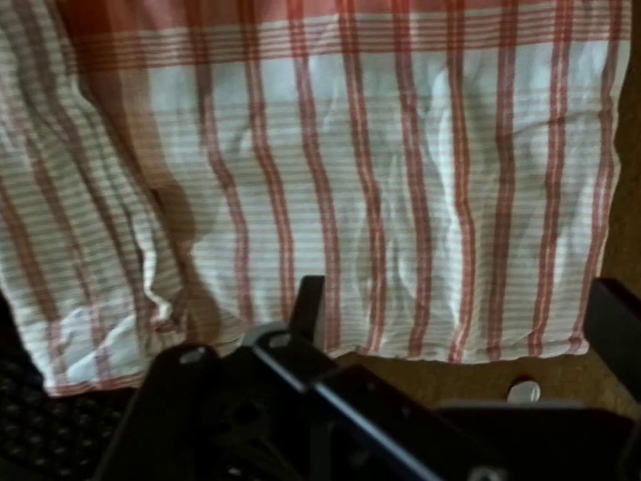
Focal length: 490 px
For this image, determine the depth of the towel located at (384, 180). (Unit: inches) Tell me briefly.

11.5 in or so.

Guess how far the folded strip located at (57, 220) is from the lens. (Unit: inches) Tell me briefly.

12.4 in, roughly.

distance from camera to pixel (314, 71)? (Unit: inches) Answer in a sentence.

Pixel (314, 71) sits about 11.0 in away.

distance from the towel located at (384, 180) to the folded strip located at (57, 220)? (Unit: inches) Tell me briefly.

Just about 7.9 in.

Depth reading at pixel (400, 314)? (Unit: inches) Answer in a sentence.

It's about 12.2 in away.

